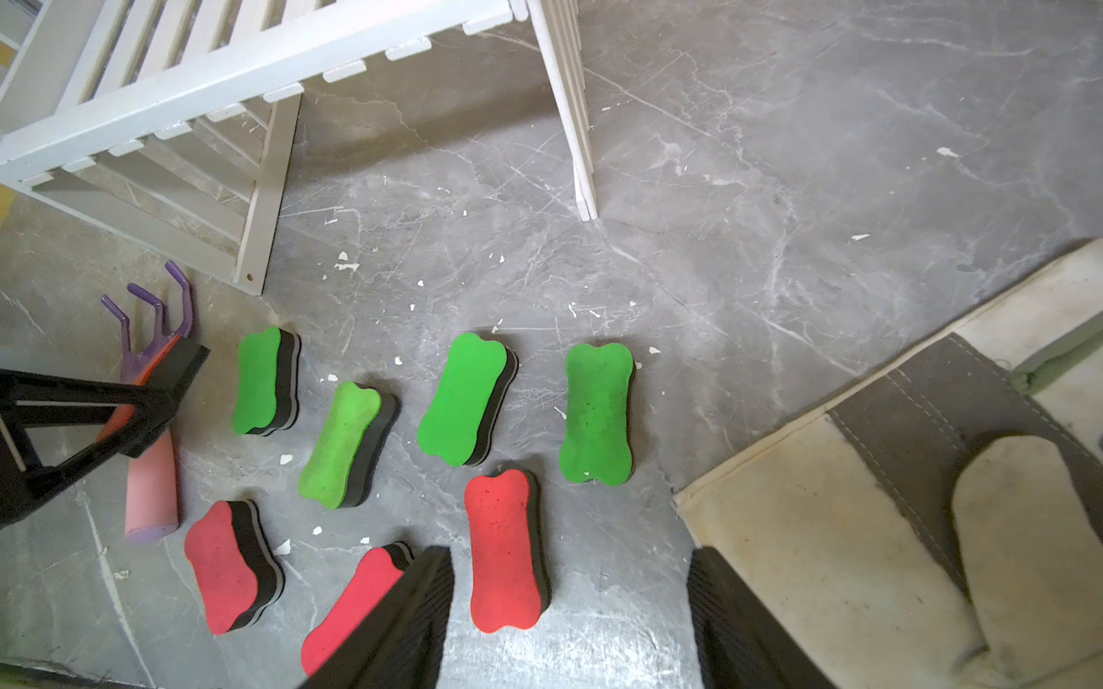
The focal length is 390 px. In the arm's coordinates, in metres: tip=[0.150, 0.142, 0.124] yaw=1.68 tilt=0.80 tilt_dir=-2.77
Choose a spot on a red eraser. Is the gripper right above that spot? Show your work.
Red eraser: pixel (511, 596)
Where the gripper would land: (622, 519)
Gap right in the image ≈ -0.054 m
Gap up in the image ≈ -0.034 m
Image right, in the arm's axes = (cos(yaw), sin(yaw)) = (cos(1.68), sin(1.68)) = (-0.109, 0.994)
Image up, in the arm's axes = (-sin(yaw), cos(yaw)) = (-0.994, -0.109)
Move = gap right · image right + gap up · image up = -0.054 · (-0.109, 0.994) + (-0.034) · (-0.994, -0.109) = (0.040, -0.050) m
New position = tip + move = (0.150, 0.142) + (0.040, -0.050) = (0.190, 0.092) m
Distance to move = √(0.040² + (-0.050)²) = 0.064 m
Lined up (within 0.02 m)? 0.064 ≥ 0.02, so no
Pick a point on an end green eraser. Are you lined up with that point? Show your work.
End green eraser: pixel (335, 479)
Where the gripper would land: (622, 519)
Gap right in the image ≈ -0.171 m
Gap up in the image ≈ 0.017 m
Image right, in the arm's axes = (cos(yaw), sin(yaw)) = (cos(1.68), sin(1.68)) = (-0.109, 0.994)
Image up, in the arm's axes = (-sin(yaw), cos(yaw)) = (-0.994, -0.109)
Move = gap right · image right + gap up · image up = -0.171 · (-0.109, 0.994) + 0.017 · (-0.994, -0.109) = (0.002, -0.172) m
New position = tip + move = (0.150, 0.142) + (0.002, -0.172) = (0.152, -0.030) m
Distance to move = √(0.002² + (-0.172)²) = 0.172 m
Lined up (within 0.02 m)? 0.172 ≥ 0.02, so no
